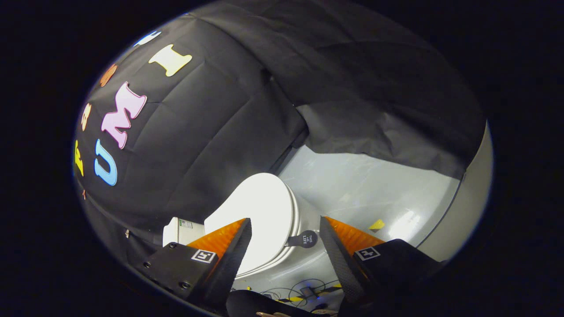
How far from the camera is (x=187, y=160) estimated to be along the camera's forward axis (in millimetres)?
647

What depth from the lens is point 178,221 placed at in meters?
0.454

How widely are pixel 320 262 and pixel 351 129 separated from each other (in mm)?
801

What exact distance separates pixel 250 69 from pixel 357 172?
0.847m

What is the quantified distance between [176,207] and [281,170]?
0.849 metres

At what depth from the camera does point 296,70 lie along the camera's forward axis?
0.558 metres

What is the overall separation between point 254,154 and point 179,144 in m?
0.437

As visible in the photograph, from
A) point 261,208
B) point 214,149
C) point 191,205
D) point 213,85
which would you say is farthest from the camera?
point 191,205

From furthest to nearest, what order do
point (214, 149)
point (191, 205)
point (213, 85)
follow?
point (191, 205) > point (214, 149) > point (213, 85)

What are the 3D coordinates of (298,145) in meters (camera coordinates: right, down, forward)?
(0.091, -0.162, 1.054)

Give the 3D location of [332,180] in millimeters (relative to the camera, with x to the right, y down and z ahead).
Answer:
(262, 106, 778)

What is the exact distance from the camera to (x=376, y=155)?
695 mm

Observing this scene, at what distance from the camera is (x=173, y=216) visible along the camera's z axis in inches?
29.18

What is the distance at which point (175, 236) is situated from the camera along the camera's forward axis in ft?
1.217

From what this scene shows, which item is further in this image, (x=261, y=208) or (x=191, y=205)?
(x=191, y=205)

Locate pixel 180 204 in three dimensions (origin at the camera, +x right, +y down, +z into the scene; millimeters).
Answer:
(-698, 310, 738)

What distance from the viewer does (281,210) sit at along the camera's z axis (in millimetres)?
354

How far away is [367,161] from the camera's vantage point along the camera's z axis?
707 millimetres

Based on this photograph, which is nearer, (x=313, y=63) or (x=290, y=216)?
(x=290, y=216)

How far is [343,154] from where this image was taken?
83.3 cm

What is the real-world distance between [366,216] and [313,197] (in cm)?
32.8

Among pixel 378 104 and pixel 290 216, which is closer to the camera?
pixel 290 216

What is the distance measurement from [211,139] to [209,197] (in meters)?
0.435
